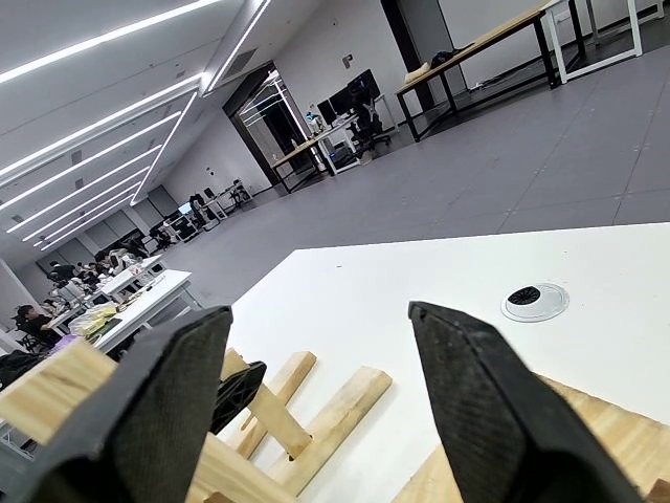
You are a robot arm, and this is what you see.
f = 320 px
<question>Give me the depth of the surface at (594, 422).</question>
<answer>0.187 m</answer>
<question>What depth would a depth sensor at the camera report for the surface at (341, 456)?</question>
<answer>0.300 m</answer>
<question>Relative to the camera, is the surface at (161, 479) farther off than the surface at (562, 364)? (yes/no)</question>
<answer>No</answer>
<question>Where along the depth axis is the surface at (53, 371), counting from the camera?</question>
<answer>0.125 m</answer>
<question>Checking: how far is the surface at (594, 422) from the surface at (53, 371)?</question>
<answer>0.277 m</answer>
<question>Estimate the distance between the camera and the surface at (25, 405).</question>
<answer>0.119 m</answer>
